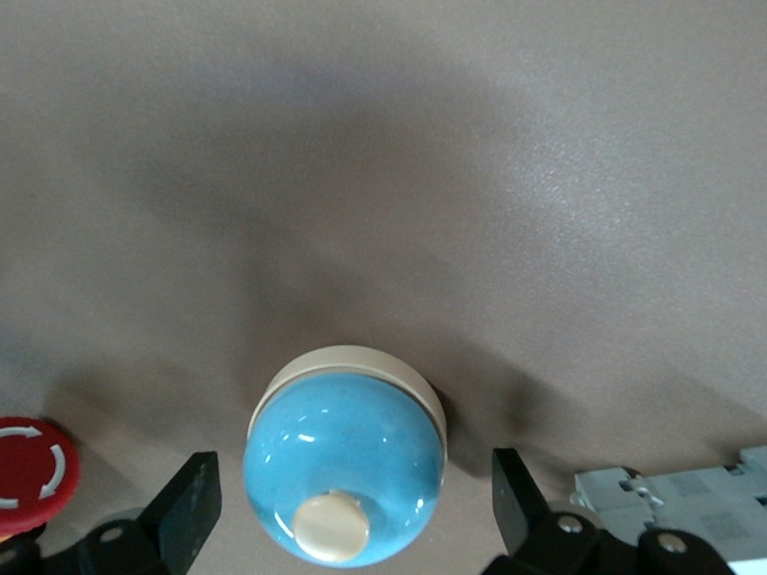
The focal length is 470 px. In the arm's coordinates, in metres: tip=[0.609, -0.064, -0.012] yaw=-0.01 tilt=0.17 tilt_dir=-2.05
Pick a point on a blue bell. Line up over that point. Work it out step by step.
Blue bell: at (344, 468)
Spot straight below the gripper: (355, 458)
Error right in the image ≈ 0.003 m
Error up in the image ≈ 0.026 m, after correcting for the viewing angle (in raw pixels, the point is below the landing spot)
Image right, in the arm's axes = (cos(yaw), sin(yaw)) = (cos(-0.01), sin(-0.01)) = (1.000, -0.010)
Image up, in the arm's axes = (-sin(yaw), cos(yaw)) = (0.010, 1.000)
Move = error right × image right + error up × image up = 0.003 × (1.000, -0.010) + 0.026 × (0.010, 1.000) = (0.003, 0.026) m
Goal = tip + move = (0.609, -0.064) + (0.003, 0.026) = (0.612, -0.038) m
Distance to move = √(0.003² + 0.026²) = 0.026 m
Lined up before moving (within 0.02 m)? 0.026 ≥ 0.02, so no
